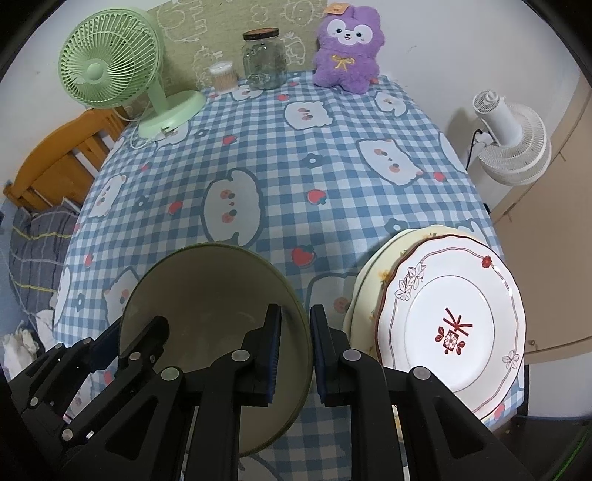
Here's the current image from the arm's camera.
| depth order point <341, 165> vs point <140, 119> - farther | Point <140, 119>. |
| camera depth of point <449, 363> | 15.5 cm. |
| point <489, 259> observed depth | 16.6 cm. |
